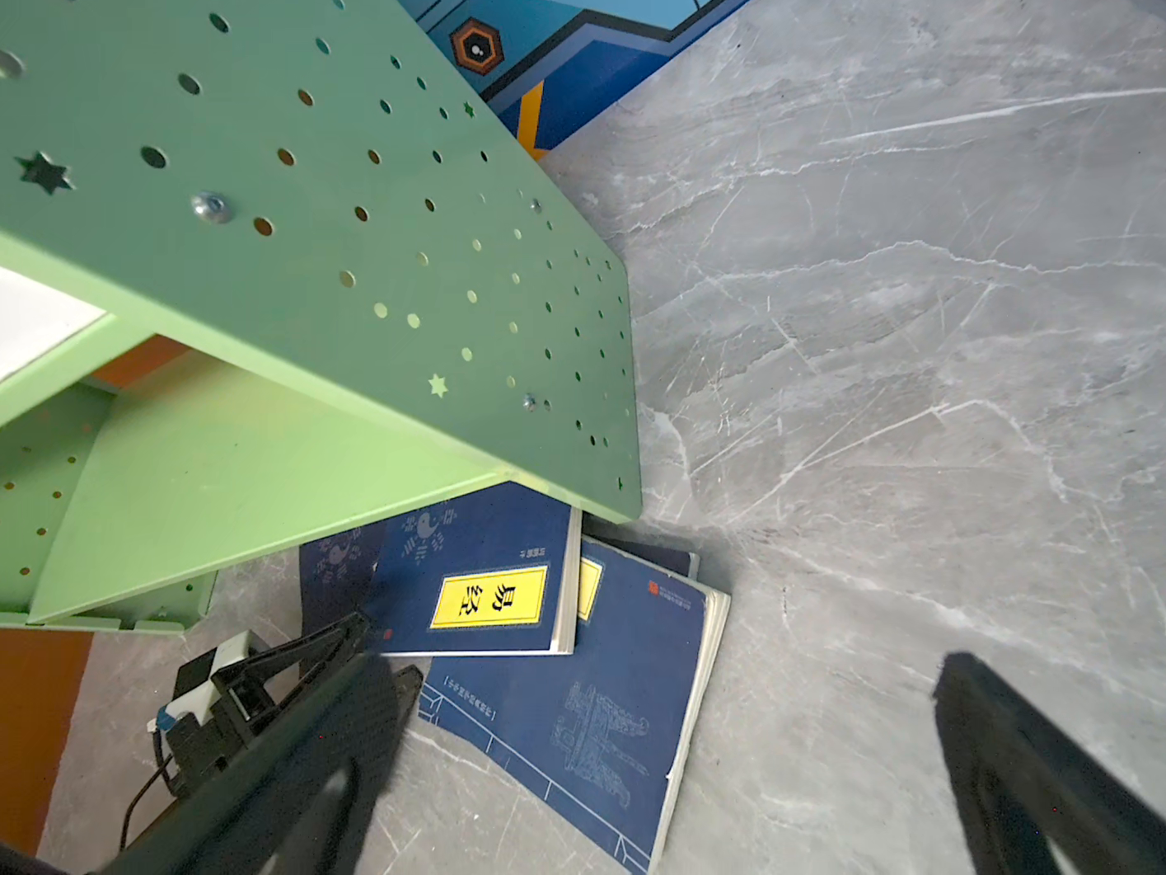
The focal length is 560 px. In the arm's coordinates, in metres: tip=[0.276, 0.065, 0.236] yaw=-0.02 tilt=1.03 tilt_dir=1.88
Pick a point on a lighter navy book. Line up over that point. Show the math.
Lighter navy book: at (475, 591)
Spot straight below the gripper: (875, 674)
Offset right in the image: about -0.234 m
Offset up in the image: about 0.045 m
Image right, in the arm's axes = (cos(yaw), sin(yaw)) = (cos(-0.02), sin(-0.02)) = (1.000, -0.020)
Image up, in the arm's axes = (-sin(yaw), cos(yaw)) = (0.020, 1.000)
Move = offset right * image right + offset up * image up = -0.234 * (1.000, -0.020) + 0.045 * (0.020, 1.000) = (-0.233, 0.050) m
Goal = tip + move = (0.276, 0.065) + (-0.233, 0.050) = (0.043, 0.115) m
Length of the move = sqrt((-0.233)^2 + 0.050^2) = 0.238 m
Lined up to begin with (within 0.02 m)? 0.238 >= 0.02, so no
